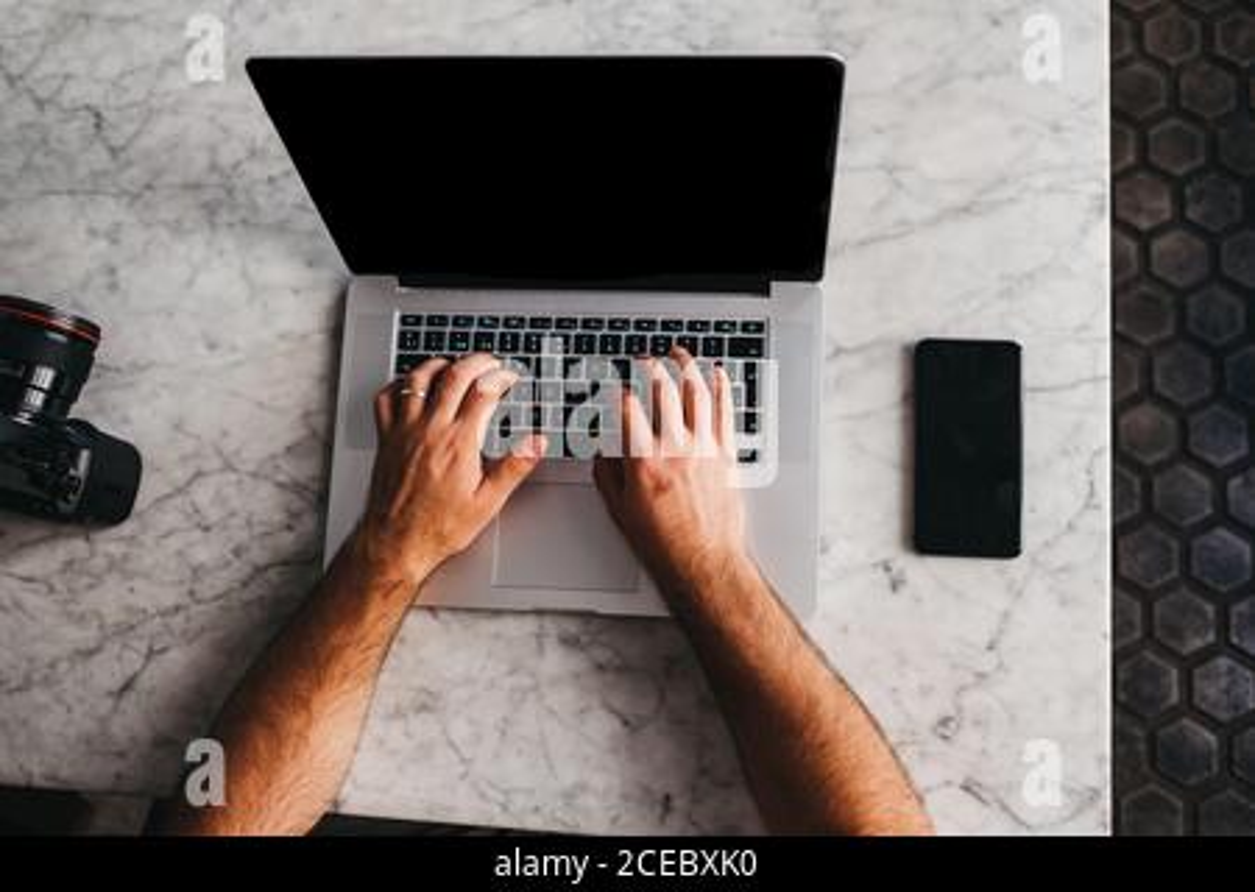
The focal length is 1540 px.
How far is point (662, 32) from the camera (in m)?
1.178
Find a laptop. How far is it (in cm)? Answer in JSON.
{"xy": [578, 274], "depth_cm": 110.4}
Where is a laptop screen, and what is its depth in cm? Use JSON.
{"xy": [567, 163], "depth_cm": 99.6}
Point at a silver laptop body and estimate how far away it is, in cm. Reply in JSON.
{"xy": [561, 491], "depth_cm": 109.8}
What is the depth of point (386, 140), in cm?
98.5
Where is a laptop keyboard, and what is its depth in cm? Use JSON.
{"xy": [592, 352], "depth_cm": 110.9}
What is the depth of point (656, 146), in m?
0.976
